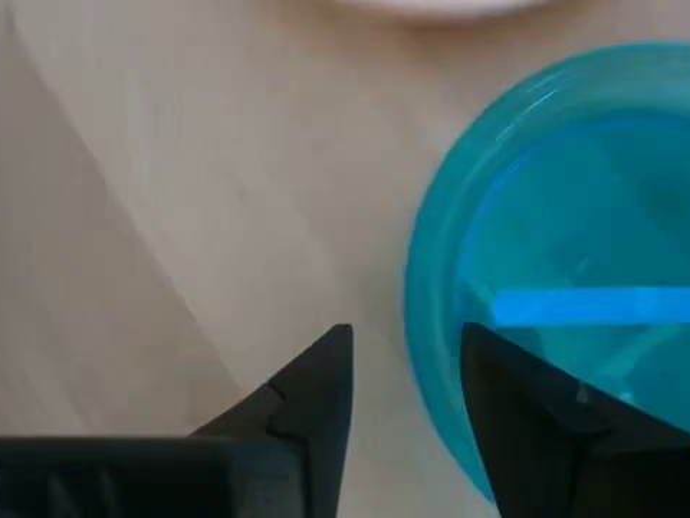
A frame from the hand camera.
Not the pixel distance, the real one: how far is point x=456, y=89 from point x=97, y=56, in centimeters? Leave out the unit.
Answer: 12.0
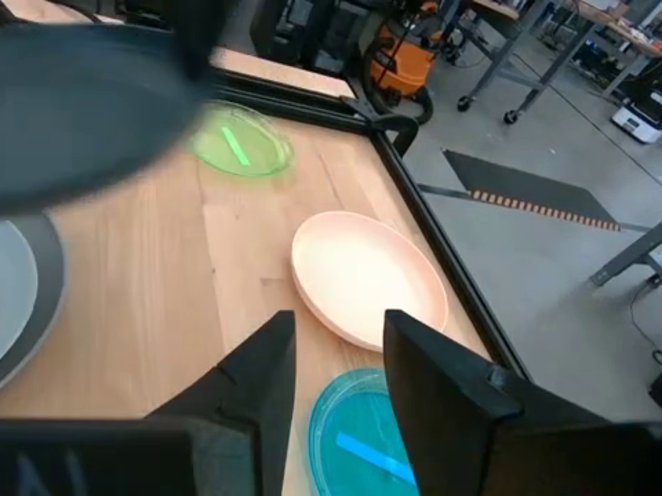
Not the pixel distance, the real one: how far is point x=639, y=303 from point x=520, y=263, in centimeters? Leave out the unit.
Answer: 86.5
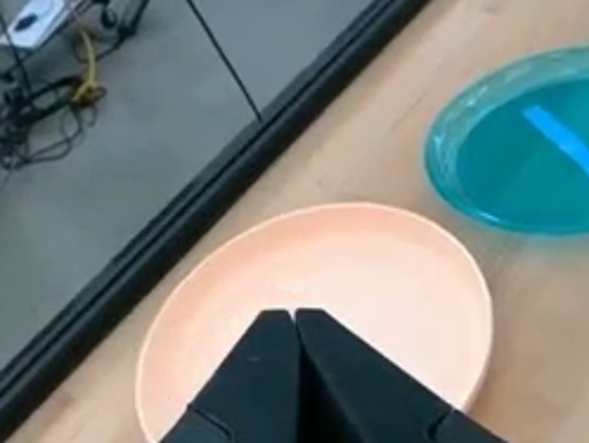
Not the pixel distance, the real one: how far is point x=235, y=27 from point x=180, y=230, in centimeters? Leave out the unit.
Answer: 227.7
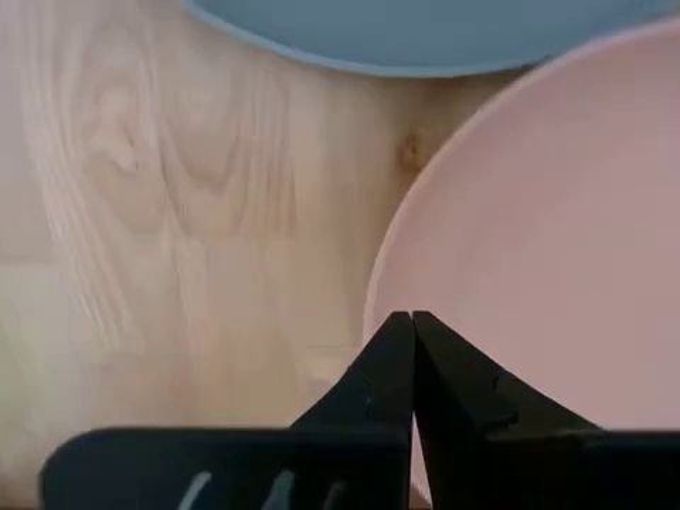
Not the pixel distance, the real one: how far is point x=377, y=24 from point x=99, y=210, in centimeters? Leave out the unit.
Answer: 11.6
